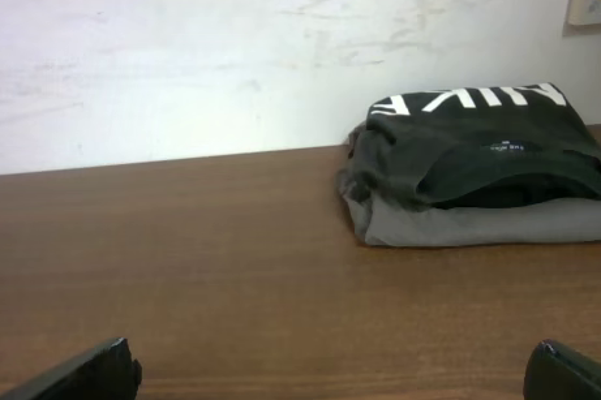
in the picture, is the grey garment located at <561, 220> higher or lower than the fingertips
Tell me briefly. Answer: In the picture, the grey garment located at <561, 220> appears higher than the fingertips.
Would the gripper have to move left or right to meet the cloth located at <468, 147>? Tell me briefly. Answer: Right, that's it.
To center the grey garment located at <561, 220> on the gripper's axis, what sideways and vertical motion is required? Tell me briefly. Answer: Move 20.4 cm right and 9.7 cm down.
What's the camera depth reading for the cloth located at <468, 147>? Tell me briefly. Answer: The depth is 40.4 cm.
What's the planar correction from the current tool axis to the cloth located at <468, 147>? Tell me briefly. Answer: Go 13.0 cm right and 4.6 cm down.
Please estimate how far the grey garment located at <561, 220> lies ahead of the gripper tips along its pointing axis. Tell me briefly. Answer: Still 26.6 cm.
